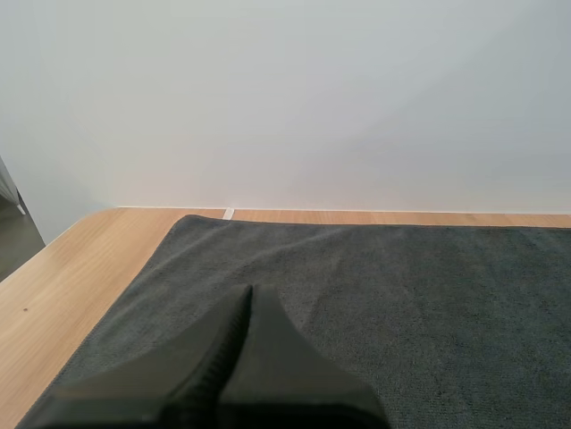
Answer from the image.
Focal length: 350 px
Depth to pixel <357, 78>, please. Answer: About 40.4 cm from the camera.
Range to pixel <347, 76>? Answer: That's 40.4 cm.
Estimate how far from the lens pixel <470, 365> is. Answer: Somewhere near 26.4 cm.
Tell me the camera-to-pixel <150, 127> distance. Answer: It's roughly 46.1 cm from the lens.
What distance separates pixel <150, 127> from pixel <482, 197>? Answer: About 45.6 cm, straight-line.
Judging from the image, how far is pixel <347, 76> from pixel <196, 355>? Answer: I get 39.7 cm.
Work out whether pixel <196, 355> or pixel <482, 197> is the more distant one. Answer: Looks like pixel <482, 197>.
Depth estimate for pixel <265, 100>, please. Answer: Roughly 42.8 cm from the viewpoint.
